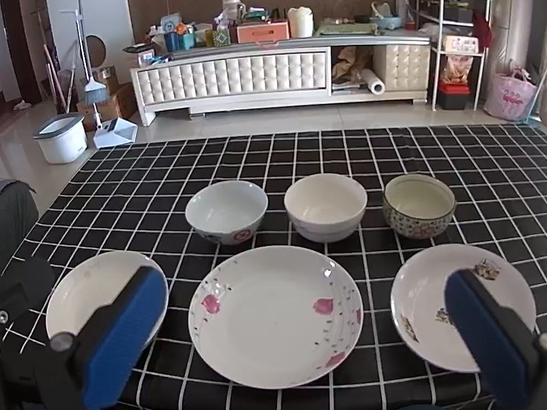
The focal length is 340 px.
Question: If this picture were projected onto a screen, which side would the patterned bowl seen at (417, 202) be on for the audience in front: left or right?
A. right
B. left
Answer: A.

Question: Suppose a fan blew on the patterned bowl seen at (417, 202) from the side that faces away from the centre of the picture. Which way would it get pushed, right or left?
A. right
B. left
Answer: B.

